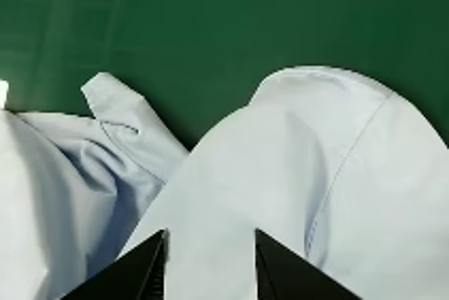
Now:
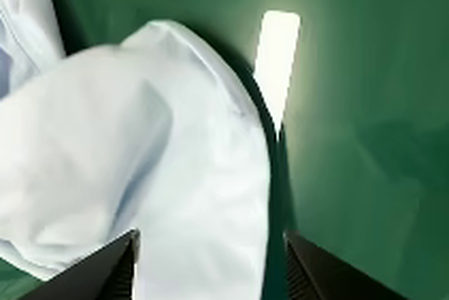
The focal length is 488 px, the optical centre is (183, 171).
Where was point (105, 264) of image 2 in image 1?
on the gripper
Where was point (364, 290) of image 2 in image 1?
on the gripper
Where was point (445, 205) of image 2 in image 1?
out of view
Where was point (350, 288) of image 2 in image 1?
on the gripper
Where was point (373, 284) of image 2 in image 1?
on the gripper
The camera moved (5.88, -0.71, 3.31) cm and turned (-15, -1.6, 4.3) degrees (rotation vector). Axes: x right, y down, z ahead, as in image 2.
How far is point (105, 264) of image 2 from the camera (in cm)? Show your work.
Same point in image 1: it moves with the camera, so can't triangulate
Depth by eye ≈ 13.5 cm
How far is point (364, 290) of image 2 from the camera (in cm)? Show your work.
Same point in image 1: it moves with the camera, so can't triangulate
Depth by eye ≈ 12.2 cm
